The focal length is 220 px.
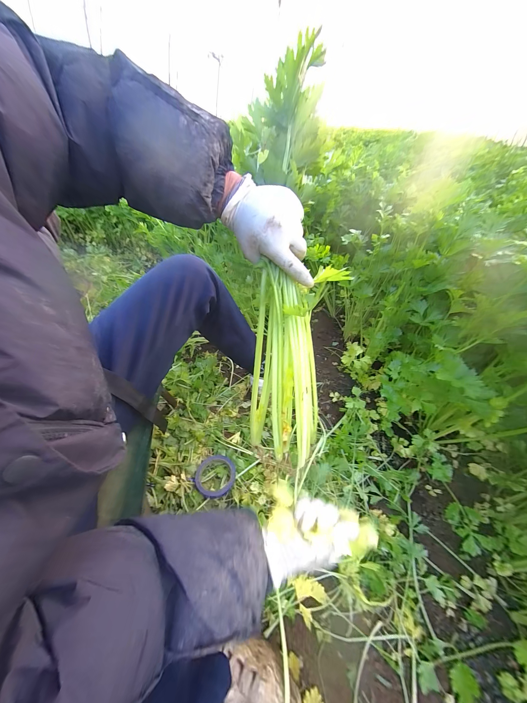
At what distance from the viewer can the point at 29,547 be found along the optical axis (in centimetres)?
13.7

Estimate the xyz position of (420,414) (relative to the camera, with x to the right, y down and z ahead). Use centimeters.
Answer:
(50.6, 20.3, 72.2)

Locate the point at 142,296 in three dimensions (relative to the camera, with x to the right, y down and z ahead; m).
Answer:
(-0.243, -0.110, 0.449)

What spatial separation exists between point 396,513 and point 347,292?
67.0 cm

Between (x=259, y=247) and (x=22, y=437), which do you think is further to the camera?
(x=259, y=247)

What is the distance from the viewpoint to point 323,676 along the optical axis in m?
0.391

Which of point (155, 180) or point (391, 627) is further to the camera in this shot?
point (391, 627)

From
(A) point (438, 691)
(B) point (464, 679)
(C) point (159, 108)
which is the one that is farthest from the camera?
(A) point (438, 691)

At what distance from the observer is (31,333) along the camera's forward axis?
145 millimetres

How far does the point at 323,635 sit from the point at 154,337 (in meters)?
0.651

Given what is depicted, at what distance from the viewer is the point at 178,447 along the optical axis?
0.619 metres

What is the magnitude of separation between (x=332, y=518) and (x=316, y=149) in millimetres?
504

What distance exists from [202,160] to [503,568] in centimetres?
86.2

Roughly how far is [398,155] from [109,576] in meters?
2.299

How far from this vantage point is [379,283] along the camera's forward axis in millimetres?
815

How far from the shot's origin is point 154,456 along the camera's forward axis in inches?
23.52

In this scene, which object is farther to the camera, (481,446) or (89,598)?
(481,446)

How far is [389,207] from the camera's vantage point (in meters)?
0.779

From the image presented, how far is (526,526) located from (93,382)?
2.797ft

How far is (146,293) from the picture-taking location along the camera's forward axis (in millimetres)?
453

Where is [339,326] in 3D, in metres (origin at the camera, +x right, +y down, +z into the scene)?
(0.358, -0.117, 1.058)

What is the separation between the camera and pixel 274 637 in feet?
1.346

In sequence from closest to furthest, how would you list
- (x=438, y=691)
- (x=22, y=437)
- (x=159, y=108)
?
(x=22, y=437) < (x=159, y=108) < (x=438, y=691)
